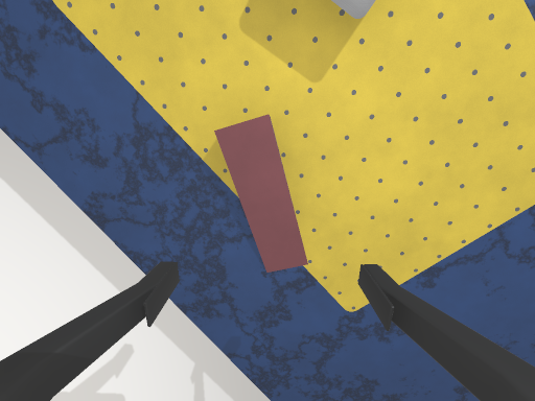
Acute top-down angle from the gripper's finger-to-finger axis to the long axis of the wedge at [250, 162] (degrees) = 74°
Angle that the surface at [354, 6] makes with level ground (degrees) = 90°
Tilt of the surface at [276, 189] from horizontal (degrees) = 8°
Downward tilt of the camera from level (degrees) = 73°
